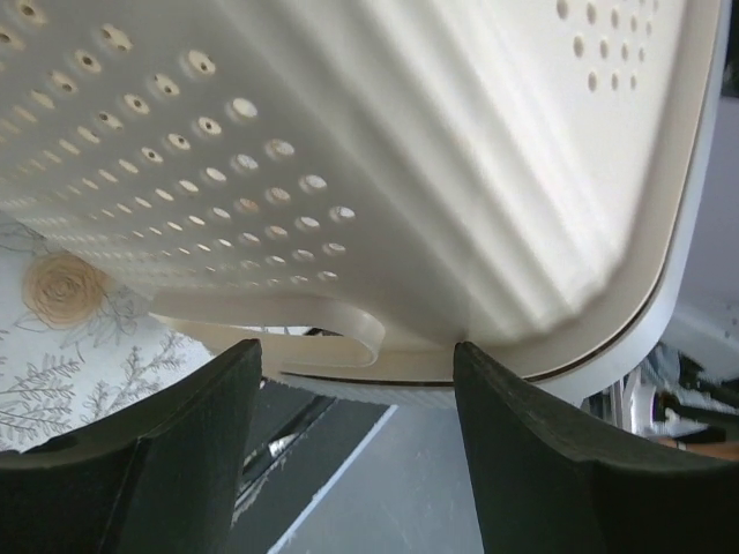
Find the depth of the spot at (x=685, y=389). I need it in centimeters. Digits only.
Answer:
127.2
What is the range offset of the spot at (x=685, y=335) behind the spot at (x=359, y=50), in centimeters? Digits only.
Answer:
41.0
How far back from the lens is the spot at (x=38, y=308), in centimeters? Digits only.
Answer:
24.7
Depth of the spot at (x=412, y=302) from the viewer, in centimeters? Digits only.
Answer:
13.9
